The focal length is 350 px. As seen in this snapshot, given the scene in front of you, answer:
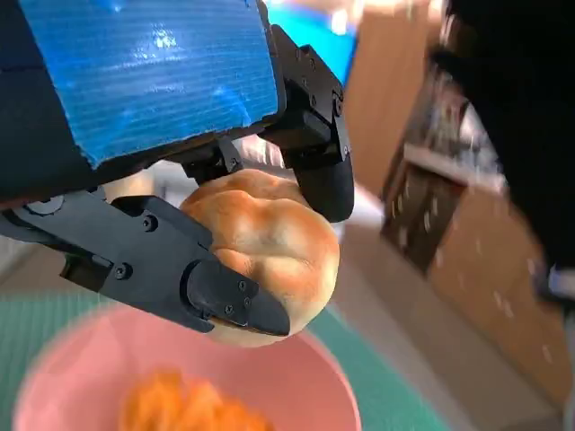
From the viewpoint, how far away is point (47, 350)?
0.315 meters

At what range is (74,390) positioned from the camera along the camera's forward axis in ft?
0.660

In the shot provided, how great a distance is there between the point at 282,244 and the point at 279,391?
0.202m

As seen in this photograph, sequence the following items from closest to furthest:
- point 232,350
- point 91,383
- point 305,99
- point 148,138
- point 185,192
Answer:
point 148,138 < point 305,99 < point 91,383 < point 232,350 < point 185,192

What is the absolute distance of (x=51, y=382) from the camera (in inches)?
7.33

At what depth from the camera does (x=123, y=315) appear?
0.250 m

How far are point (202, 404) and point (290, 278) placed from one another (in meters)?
0.154

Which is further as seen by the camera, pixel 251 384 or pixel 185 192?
pixel 185 192

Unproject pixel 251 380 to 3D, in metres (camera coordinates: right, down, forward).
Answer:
(-0.030, 0.137, 0.295)

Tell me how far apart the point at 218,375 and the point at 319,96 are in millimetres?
258

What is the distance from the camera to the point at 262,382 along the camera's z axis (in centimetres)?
29.2

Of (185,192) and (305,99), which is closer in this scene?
(305,99)

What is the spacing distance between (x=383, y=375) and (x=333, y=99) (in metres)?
0.380

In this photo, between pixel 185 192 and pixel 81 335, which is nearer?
pixel 81 335

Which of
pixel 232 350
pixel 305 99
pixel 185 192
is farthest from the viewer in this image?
pixel 185 192

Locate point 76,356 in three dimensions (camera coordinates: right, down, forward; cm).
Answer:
(-12.6, 8.3, 21.0)

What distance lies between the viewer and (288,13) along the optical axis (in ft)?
3.273

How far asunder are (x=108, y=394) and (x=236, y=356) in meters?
0.103

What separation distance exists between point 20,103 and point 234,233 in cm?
8.1

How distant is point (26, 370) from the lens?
0.292 m

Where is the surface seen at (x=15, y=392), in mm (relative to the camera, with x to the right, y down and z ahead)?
(-211, 136, 272)

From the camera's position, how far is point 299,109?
0.117m

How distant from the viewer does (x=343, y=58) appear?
41.23 inches
